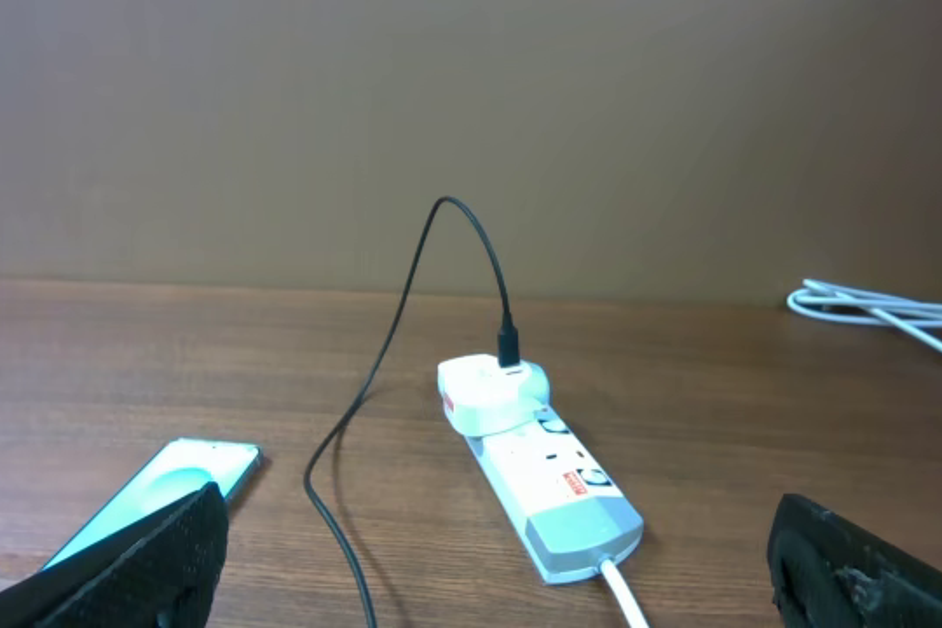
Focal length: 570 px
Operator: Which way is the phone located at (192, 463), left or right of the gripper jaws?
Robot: It's left for the phone located at (192, 463).
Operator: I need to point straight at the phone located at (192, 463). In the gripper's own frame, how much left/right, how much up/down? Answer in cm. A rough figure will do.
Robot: Move the gripper 20 cm to the left and 17 cm down.
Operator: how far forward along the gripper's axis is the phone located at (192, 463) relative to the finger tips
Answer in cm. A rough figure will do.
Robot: Close to 22 cm.
